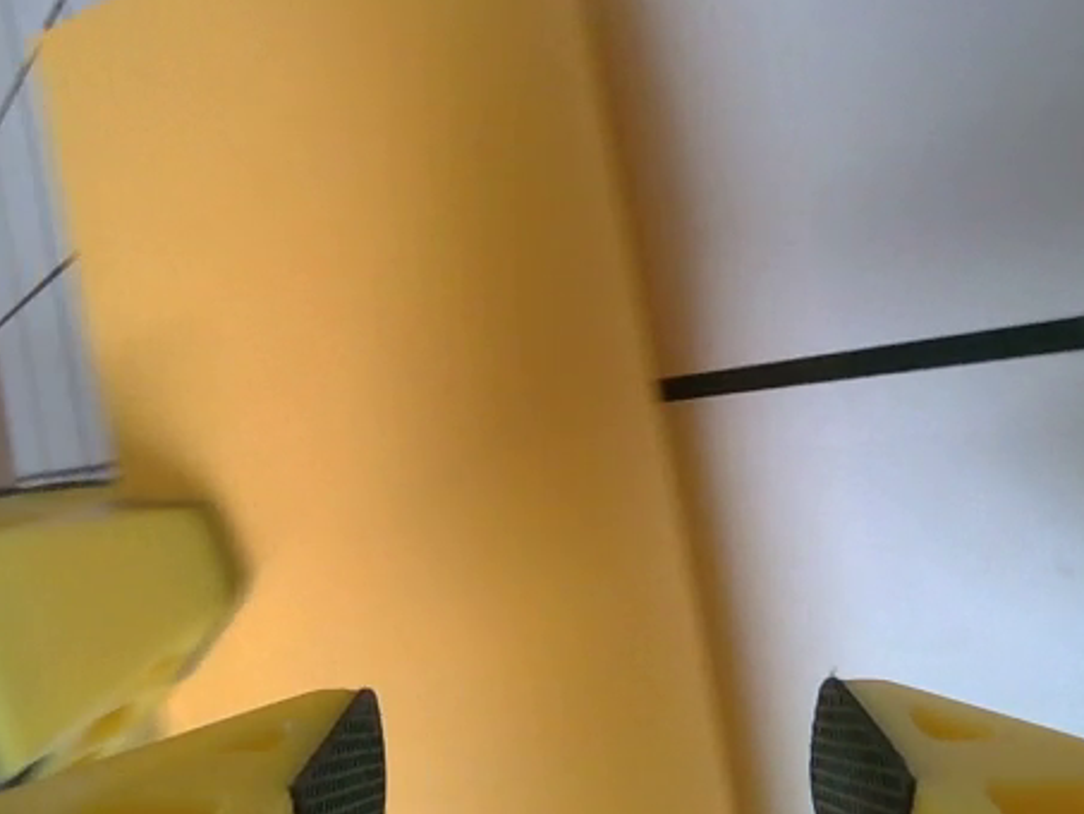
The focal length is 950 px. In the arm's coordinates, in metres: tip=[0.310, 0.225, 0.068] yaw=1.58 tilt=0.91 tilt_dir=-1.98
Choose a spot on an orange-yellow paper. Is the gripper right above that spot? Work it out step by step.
Orange-yellow paper: at (369, 338)
Spot straight below the gripper: (919, 589)
Error right in the image: about -0.055 m
Error up in the image: about 0.036 m
Image right, in the arm's axes = (cos(yaw), sin(yaw)) = (cos(1.58), sin(1.58)) = (-0.009, 1.000)
Image up, in the arm's axes = (-sin(yaw), cos(yaw)) = (-1.000, -0.009)
Move = error right * image right + error up * image up = -0.055 * (-0.009, 1.000) + 0.036 * (-1.000, -0.009) = (-0.036, -0.055) m
New position = tip + move = (0.310, 0.225) + (-0.036, -0.055) = (0.274, 0.170) m
Length of the move = sqrt((-0.036)^2 + (-0.055)^2) = 0.066 m
Lined up (within 0.02 m)? 0.066 >= 0.02, so no
